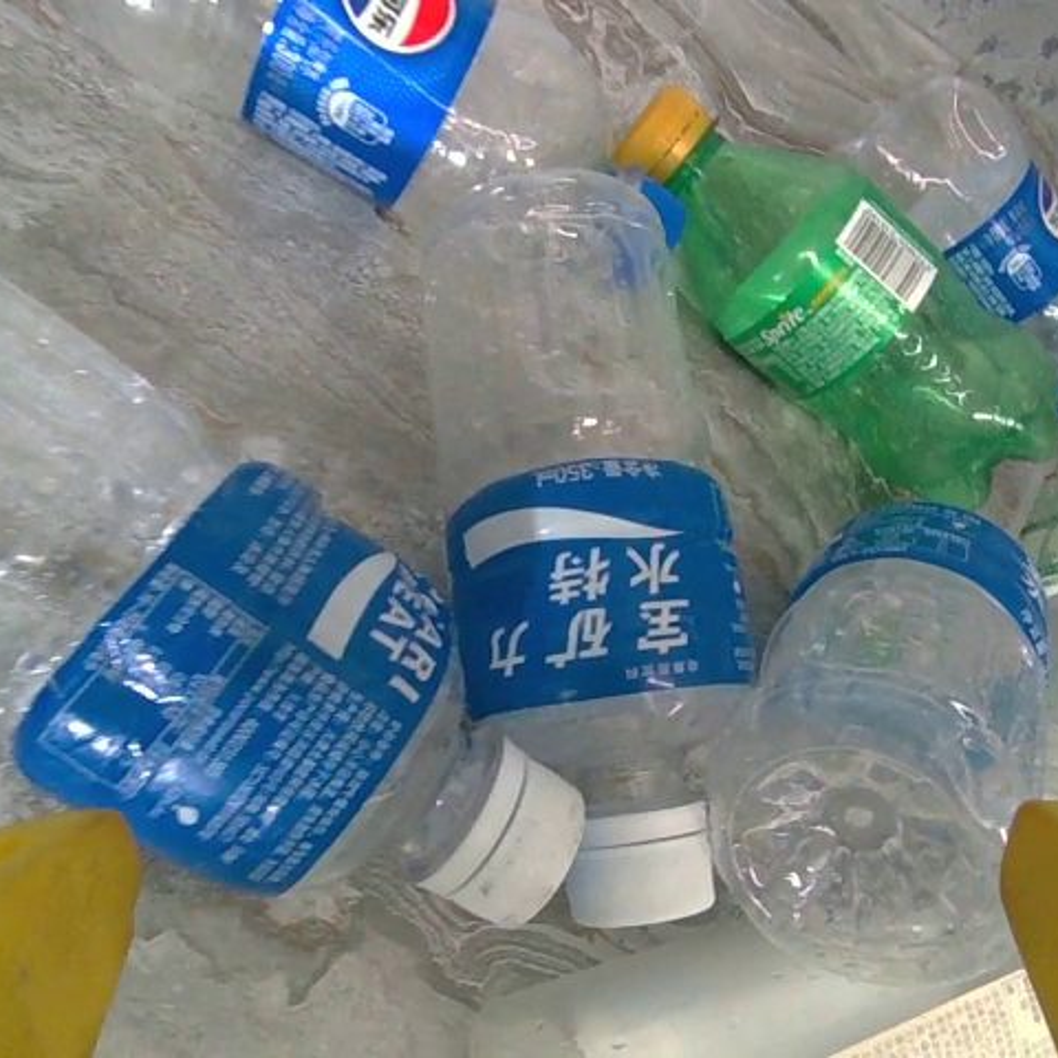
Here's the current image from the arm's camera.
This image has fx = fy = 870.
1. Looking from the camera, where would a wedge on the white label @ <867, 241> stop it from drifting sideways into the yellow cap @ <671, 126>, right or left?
Left
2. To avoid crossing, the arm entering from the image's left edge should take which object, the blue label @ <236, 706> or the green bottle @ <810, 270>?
The blue label
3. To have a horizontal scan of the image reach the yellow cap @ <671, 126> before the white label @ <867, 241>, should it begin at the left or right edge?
Left
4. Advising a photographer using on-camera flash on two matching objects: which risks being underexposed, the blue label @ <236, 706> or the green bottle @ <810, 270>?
The green bottle
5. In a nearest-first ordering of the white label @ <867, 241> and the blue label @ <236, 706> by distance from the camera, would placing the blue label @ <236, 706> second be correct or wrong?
Wrong
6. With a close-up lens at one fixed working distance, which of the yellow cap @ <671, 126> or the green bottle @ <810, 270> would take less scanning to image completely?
The yellow cap
